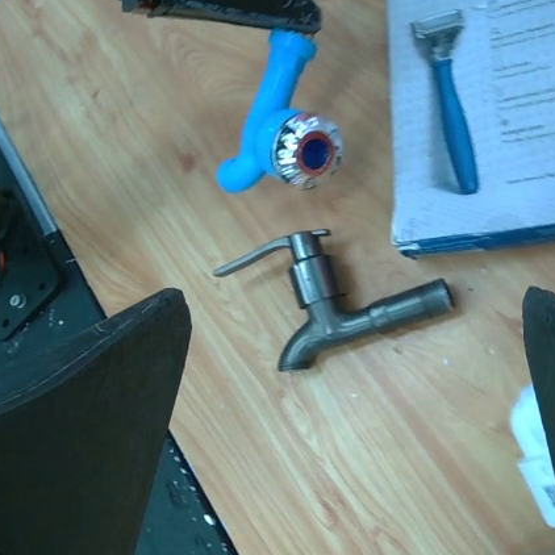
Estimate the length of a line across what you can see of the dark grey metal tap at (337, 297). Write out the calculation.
Actual size ~ 6.7 cm
Edges: (311, 232), (354, 339)
Size in pixels = sqrt((354 - 311)**2 + (339 - 232)**2) = 115 px
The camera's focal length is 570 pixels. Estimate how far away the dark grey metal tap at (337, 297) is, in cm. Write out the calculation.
Depth = focal length * actual size / size in pixels = 570 * 6.7 / 115 = 33.2 cm
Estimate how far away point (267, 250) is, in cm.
34.0
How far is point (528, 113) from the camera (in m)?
0.30
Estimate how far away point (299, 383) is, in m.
0.33
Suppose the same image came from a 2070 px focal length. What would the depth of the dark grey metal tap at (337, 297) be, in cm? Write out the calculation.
Depth = focal length * actual size / size in pixels = 2070 * 6.7 / 115 = 120.6 cm
